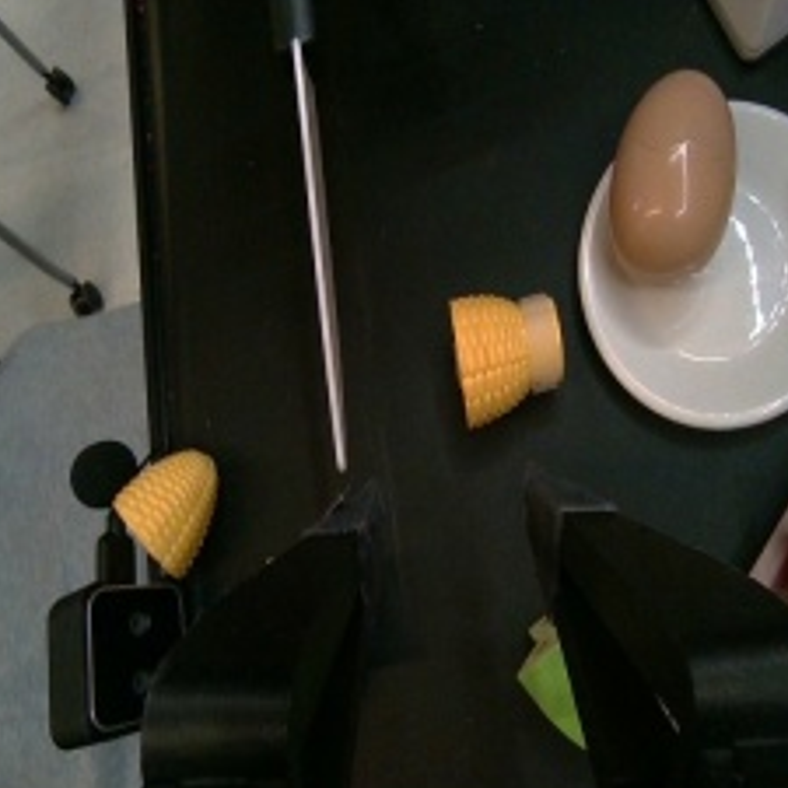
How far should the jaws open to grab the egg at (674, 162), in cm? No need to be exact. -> ~4 centimetres
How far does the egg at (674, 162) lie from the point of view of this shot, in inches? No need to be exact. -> ~7 inches
